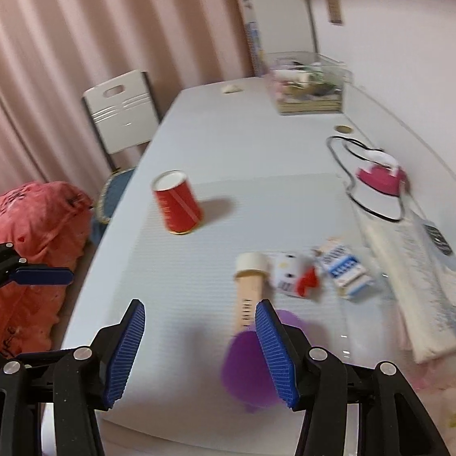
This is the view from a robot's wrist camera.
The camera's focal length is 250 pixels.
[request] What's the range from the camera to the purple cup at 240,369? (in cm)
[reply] Depth: 20.0 cm.
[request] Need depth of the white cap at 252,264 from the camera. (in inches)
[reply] Somewhere near 10.9 in.
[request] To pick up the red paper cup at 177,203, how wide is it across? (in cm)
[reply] That'd be about 5.6 cm.
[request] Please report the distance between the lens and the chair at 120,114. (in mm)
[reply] It's 1091 mm away.
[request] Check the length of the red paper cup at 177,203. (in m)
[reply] My estimate is 0.100 m.
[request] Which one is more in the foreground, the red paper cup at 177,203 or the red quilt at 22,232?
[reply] Going with the red paper cup.
